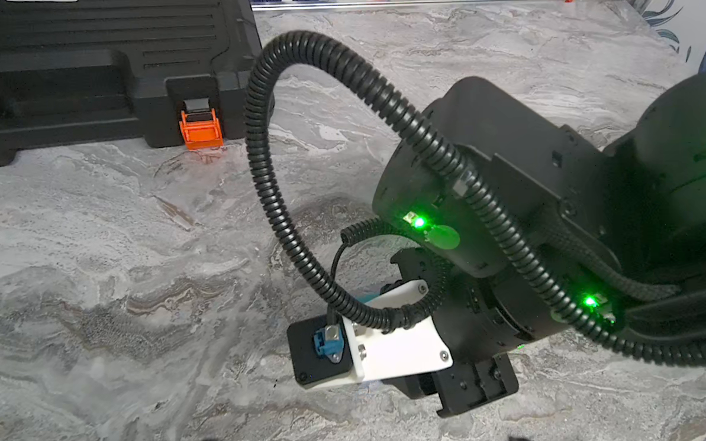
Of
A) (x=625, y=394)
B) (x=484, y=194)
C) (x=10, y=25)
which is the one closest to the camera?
(x=484, y=194)

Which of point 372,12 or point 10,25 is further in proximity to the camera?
point 372,12

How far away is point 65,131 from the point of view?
382 millimetres

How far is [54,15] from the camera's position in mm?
393

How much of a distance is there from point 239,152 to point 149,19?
0.14 meters

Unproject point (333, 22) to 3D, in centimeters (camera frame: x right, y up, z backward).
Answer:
(-2.6, 26.1, -57.4)

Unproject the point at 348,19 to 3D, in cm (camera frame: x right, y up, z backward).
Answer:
(-0.5, 26.9, -58.3)

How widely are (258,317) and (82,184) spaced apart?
212 mm

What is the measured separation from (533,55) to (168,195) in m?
0.54

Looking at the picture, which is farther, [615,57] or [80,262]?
[615,57]

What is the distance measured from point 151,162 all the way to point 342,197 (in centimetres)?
19.5

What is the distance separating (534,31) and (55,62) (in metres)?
0.63

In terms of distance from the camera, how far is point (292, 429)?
299mm

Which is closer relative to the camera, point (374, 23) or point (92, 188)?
point (92, 188)

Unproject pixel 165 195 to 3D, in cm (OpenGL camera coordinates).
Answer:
(-18.0, 2.2, -39.3)

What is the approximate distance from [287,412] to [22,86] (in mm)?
355

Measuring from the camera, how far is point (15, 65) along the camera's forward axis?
0.36m

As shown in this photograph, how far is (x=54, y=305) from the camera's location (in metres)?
0.33

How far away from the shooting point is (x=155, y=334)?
325 millimetres

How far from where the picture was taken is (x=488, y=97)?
15.6 cm

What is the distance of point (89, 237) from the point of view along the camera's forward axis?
0.36 m

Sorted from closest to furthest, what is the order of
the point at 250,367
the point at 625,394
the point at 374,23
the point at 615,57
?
the point at 250,367, the point at 625,394, the point at 374,23, the point at 615,57

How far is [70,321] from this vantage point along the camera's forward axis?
32.3 centimetres
